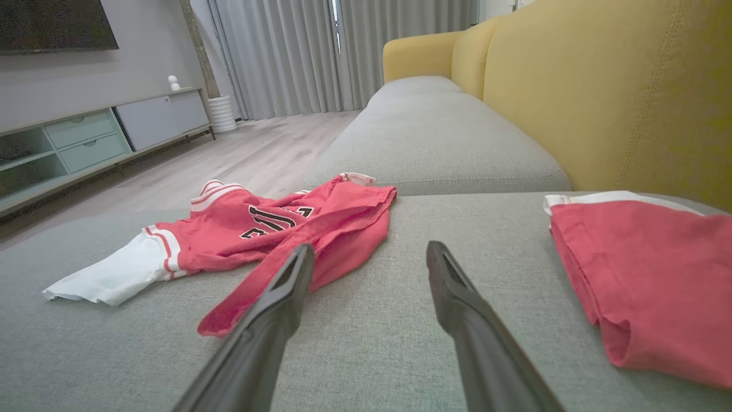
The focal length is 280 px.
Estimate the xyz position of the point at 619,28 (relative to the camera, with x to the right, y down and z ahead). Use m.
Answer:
(0.398, -0.314, 0.417)

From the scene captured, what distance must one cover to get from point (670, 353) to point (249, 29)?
415.0 centimetres

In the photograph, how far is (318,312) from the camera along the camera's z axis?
8.31 inches

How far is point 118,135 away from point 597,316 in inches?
101.33

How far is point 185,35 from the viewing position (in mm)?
2797

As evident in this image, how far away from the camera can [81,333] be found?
0.221m

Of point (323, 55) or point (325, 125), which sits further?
point (323, 55)

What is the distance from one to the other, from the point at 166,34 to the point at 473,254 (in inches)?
142.04

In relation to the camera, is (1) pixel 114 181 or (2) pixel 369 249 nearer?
(2) pixel 369 249

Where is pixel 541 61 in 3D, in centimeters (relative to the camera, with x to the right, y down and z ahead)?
(44.4, -42.5, 69.8)

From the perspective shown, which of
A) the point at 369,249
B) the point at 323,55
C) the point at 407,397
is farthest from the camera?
the point at 323,55

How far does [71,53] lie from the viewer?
180.4 centimetres

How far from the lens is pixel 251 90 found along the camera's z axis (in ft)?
11.580

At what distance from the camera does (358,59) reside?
319.3 cm

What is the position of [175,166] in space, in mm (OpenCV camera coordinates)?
(-1449, -470, 2110)

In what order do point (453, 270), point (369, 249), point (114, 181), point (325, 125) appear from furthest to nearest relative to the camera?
1. point (325, 125)
2. point (114, 181)
3. point (369, 249)
4. point (453, 270)

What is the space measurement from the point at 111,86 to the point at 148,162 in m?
0.612

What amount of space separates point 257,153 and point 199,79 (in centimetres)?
162.5

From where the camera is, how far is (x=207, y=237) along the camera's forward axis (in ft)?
1.068

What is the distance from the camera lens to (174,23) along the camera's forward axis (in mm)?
2669

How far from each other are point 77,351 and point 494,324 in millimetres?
297

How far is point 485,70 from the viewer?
1320 mm

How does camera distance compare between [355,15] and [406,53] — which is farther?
[355,15]
